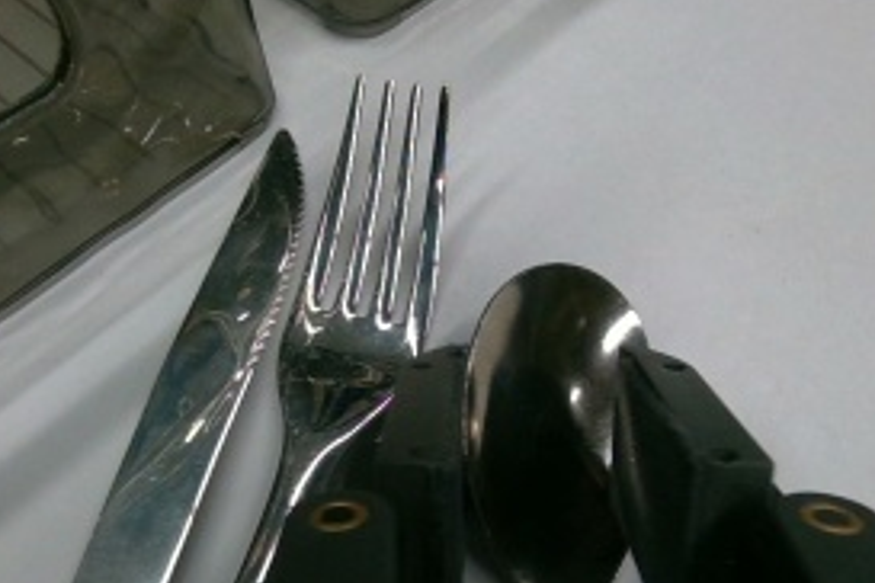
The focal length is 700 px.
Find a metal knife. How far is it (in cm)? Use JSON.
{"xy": [123, 574], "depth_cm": 9.9}
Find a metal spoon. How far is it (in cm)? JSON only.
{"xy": [559, 321], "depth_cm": 9.9}
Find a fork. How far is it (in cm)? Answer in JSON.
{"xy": [354, 331], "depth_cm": 12.2}
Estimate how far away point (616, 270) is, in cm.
13.1
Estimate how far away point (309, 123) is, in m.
0.146
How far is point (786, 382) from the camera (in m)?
0.122
